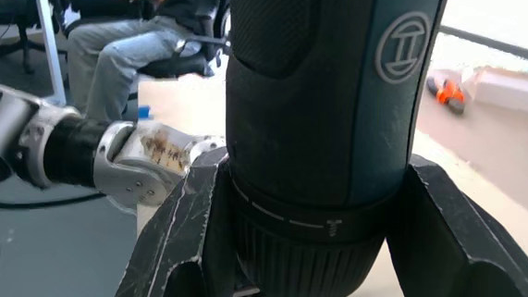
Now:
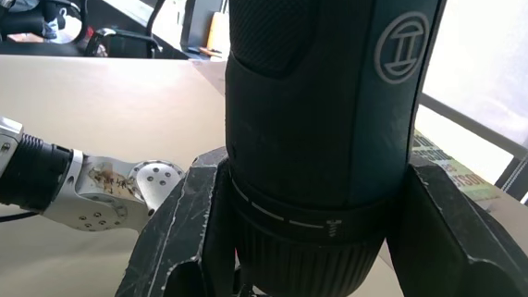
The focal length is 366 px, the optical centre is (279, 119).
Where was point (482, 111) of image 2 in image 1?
out of view
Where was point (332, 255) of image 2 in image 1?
on the gripper
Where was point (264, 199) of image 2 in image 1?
on the gripper
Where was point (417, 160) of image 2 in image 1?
on the gripper
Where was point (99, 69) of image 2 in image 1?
hidden
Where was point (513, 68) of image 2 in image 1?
out of view
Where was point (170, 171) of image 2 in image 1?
hidden
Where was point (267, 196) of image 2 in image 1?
on the gripper
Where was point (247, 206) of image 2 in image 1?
on the gripper
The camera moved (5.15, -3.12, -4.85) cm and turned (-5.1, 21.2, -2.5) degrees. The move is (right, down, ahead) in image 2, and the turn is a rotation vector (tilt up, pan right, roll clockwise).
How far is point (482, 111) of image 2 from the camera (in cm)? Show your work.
Same point in image 1: out of view, so can't triangulate
Estimated depth ≈ 92.0 cm
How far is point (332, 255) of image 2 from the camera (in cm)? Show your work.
Same point in image 1: it moves with the camera, so can't triangulate
Estimated depth ≈ 7.4 cm
